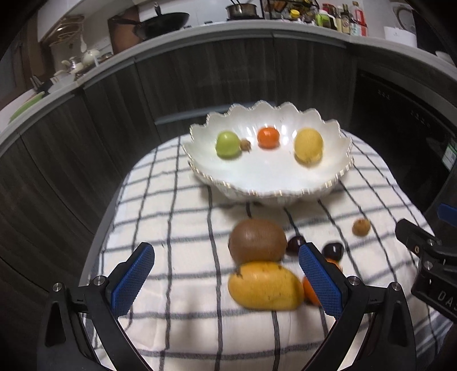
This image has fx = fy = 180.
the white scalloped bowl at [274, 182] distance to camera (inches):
10.8
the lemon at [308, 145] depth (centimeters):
27.0
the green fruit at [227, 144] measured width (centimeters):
4.6
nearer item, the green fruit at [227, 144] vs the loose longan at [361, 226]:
loose longan
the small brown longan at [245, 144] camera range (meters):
0.330
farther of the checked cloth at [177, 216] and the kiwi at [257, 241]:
checked cloth
